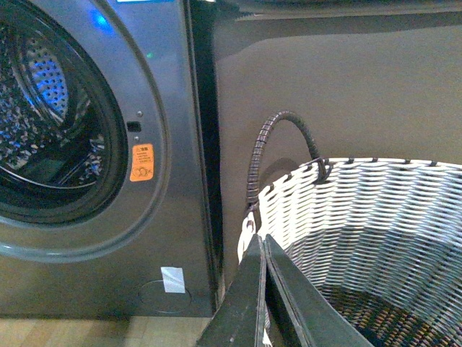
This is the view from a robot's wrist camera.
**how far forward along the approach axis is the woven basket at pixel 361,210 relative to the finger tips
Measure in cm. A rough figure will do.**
26

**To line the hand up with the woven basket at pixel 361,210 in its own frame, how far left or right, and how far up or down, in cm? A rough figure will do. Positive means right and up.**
18, -18

